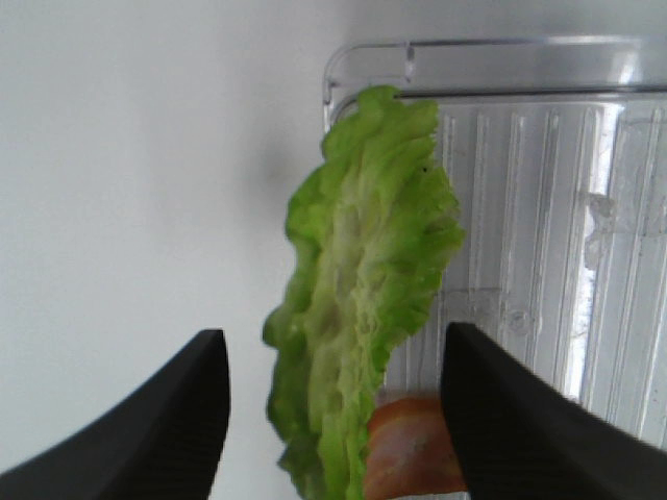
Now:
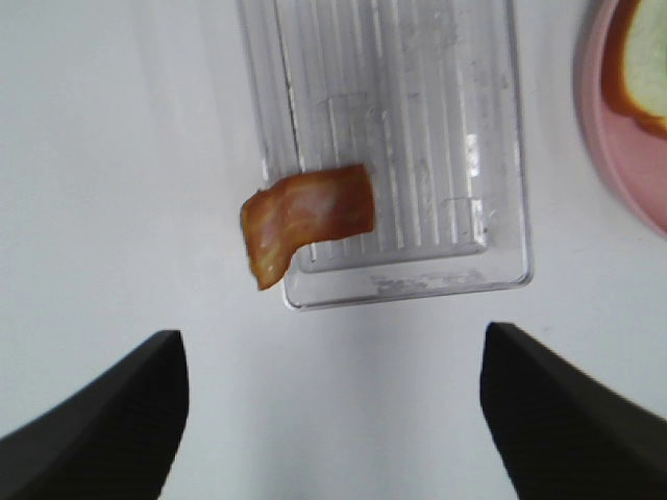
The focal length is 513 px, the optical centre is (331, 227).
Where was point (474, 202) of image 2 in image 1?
hidden
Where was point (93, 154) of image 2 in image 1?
[69, 350]
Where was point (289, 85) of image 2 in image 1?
hidden
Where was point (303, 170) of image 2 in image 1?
[385, 393]
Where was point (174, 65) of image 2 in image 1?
[201, 233]
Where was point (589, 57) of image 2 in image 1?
out of view
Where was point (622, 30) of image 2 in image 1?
out of view
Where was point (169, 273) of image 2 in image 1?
out of view
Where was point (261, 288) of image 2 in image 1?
out of view
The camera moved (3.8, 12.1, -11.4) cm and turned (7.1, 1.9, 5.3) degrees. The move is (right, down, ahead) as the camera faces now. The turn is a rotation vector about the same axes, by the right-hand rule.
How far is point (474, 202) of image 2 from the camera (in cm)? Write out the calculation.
Same point in image 1: hidden, so can't triangulate
Estimated depth ~ 31.3 cm
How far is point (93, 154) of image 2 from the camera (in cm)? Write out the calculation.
Same point in image 1: (69, 350)
Lens distortion: small
Corrected for the turn = (69, 350) rotated by (-7.1, -1.9, -5.3) degrees = (52, 449)
Parallax in y = 449 - 154 = 295 px
Pixels from centre = 449 - 227 = 222 px
Depth = (focal length * move down - pixels from centre * move ahead) / parallax = (513 * 12.1 - 222 * (-11.4)) / 295 = (6207.3 - (-2530.8)) / 295 = 8738.1 / 295 = 29.6 cm
